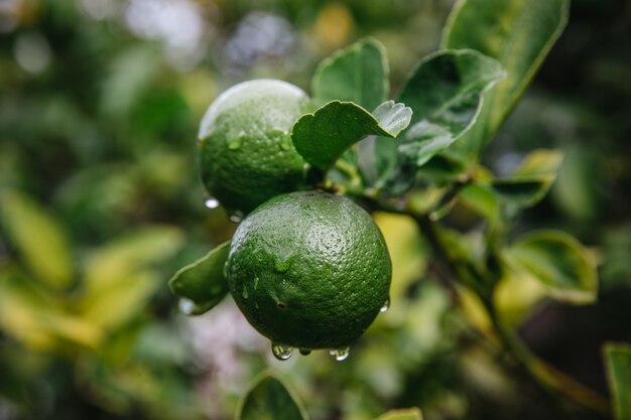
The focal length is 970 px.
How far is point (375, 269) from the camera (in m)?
0.297
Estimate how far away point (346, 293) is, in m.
0.292
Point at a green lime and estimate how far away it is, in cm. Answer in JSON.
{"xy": [309, 272], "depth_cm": 28.8}
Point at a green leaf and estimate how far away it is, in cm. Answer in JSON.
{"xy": [437, 110], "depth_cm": 32.8}
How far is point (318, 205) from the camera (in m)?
0.295
